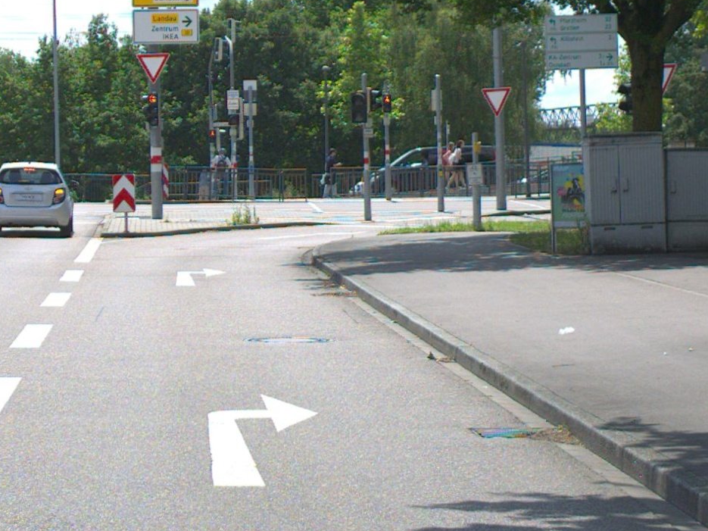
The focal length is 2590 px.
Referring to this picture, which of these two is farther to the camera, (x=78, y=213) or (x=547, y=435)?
(x=78, y=213)

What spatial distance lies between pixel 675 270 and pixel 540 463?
17.3 m

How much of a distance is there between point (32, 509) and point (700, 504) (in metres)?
2.97

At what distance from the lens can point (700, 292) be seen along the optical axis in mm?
25923

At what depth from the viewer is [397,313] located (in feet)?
85.7

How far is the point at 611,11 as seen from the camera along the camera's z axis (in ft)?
147

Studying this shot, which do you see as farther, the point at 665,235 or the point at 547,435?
the point at 665,235

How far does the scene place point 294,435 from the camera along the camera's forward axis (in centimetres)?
1460

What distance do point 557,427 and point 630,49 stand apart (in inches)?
840

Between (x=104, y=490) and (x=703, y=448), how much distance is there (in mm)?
3114

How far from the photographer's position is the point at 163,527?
10893mm

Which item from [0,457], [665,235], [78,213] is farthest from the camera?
[78,213]

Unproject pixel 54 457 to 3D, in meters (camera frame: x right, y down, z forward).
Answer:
(-1.55, 0.99, 13.43)

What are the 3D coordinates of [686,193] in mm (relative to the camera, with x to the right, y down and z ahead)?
(4451, -961, 35091)

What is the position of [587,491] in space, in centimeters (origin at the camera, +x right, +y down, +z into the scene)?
(108, 104, 1215)

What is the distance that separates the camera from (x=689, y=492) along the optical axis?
39.1 feet

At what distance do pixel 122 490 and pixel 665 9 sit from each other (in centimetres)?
2841

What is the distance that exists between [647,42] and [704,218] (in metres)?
5.28

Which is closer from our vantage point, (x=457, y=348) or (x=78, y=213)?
(x=457, y=348)

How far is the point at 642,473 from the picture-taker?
1313 centimetres

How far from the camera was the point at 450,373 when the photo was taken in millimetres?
19011

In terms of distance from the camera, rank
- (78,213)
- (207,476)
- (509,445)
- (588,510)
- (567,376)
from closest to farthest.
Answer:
1. (588,510)
2. (207,476)
3. (509,445)
4. (567,376)
5. (78,213)

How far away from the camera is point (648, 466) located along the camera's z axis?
42.5 feet
